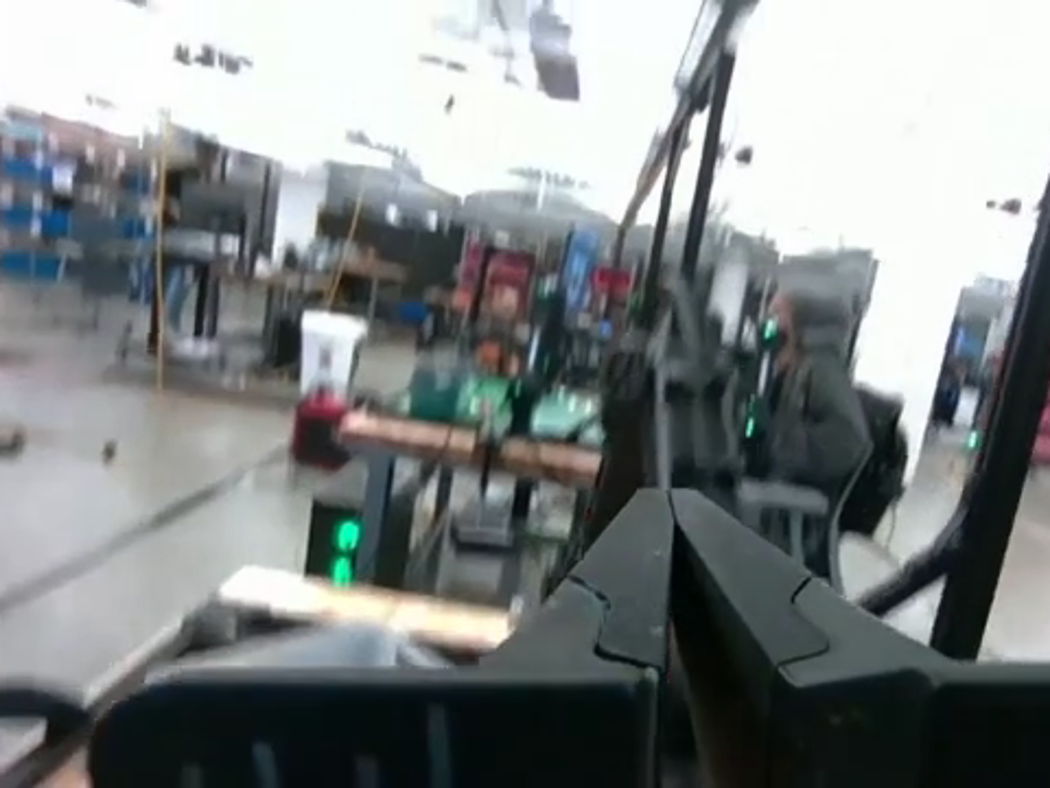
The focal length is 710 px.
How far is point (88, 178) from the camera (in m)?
4.472
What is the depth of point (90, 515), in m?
2.840
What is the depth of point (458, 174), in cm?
447.8
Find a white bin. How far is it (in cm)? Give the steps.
Location: (331, 331)
Endpoints: (303, 352), (355, 355)
Size in pixels = √((355 − 303)² + (355 − 352)²) = 52 px
Real size ≈ 33.5 cm
Distance from the camera = focal length × real size / size in pixels = 710 × 33.5 / 52 = 457.4 cm
